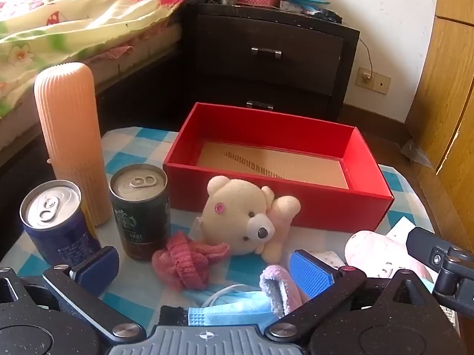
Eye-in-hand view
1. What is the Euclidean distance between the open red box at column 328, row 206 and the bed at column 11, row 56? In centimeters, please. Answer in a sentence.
The open red box at column 328, row 206 and the bed at column 11, row 56 are 50.1 cm apart.
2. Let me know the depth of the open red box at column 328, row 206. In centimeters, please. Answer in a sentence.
Looking through the camera, the open red box at column 328, row 206 is about 28.8 cm away.
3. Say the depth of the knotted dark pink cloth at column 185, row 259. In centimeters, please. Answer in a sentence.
Relative to the camera, the knotted dark pink cloth at column 185, row 259 sits at a depth of 22.7 cm.
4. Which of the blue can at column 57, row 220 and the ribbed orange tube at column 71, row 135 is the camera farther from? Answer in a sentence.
Between the blue can at column 57, row 220 and the ribbed orange tube at column 71, row 135, the object deeper in the scene is the ribbed orange tube.
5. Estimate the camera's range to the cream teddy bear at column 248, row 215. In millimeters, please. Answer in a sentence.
Relative to the camera, the cream teddy bear at column 248, row 215 sits at a depth of 260 mm.
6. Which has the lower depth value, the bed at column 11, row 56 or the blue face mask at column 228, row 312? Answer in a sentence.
Between the bed at column 11, row 56 and the blue face mask at column 228, row 312, the lens is nearest to the blue face mask.
